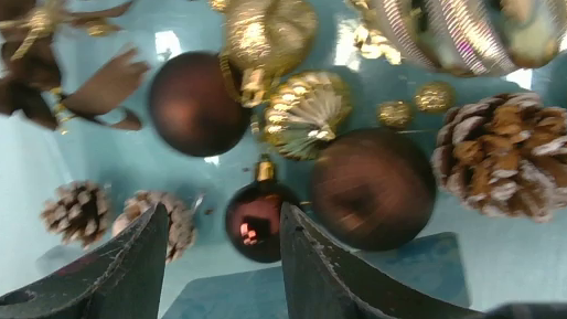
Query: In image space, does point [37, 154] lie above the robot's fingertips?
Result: yes
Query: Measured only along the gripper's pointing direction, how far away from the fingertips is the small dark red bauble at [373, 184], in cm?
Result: 1.0cm
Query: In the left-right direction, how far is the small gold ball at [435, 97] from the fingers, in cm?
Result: right by 8.5cm
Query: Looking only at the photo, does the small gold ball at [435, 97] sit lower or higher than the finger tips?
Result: higher
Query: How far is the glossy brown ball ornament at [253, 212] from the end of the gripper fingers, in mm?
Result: 41mm
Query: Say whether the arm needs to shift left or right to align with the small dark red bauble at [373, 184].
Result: right
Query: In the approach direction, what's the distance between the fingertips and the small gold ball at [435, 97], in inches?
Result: 2.0in
